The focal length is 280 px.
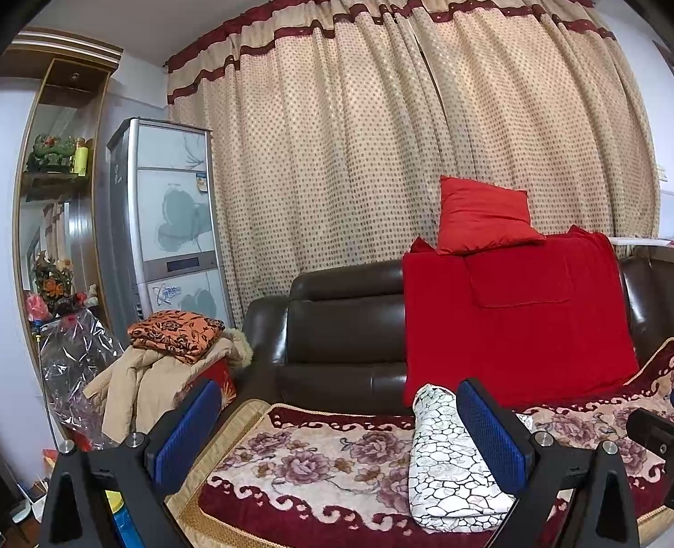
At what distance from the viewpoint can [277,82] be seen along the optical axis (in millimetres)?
1223

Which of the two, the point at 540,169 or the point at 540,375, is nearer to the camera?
the point at 540,375

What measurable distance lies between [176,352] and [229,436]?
308 millimetres

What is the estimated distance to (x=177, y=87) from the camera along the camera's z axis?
1.398m

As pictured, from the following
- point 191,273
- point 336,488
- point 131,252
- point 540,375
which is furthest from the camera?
point 191,273

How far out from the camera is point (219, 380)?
30.94 inches

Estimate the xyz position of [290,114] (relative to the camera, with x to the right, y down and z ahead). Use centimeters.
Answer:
(-22.6, -80.0, 121.0)

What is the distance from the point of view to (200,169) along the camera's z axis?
126.3cm

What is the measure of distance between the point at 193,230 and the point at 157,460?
1363mm

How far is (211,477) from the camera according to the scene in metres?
0.536

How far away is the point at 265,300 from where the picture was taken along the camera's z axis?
4.260 ft

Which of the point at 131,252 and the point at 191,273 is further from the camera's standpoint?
the point at 191,273

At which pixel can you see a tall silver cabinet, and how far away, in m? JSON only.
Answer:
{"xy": [170, 223], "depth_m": 1.098}

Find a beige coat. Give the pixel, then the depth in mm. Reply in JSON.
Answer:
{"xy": [147, 387], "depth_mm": 554}

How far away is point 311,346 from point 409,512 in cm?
73.4

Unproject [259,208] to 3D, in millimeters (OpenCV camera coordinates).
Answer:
(-384, -331, 1330)

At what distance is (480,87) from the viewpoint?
1.035 metres

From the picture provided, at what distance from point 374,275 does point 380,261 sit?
0.238 ft

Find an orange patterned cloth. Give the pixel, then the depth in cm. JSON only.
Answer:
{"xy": [174, 334], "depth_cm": 68.3}

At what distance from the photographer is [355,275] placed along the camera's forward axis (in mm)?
1092
